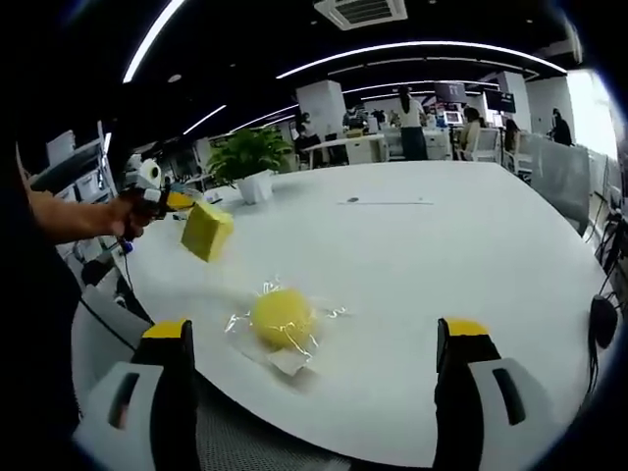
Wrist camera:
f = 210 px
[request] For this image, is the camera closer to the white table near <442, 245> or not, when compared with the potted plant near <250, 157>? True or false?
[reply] True.
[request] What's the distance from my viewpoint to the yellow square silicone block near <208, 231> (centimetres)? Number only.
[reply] 28.9
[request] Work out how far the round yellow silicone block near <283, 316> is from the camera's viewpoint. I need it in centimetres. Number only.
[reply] 23.1
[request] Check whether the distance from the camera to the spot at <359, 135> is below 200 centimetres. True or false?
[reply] False.
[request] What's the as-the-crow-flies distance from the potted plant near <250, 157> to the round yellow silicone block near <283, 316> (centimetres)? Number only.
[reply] 69.9
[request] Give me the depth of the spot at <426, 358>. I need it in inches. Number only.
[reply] 6.7
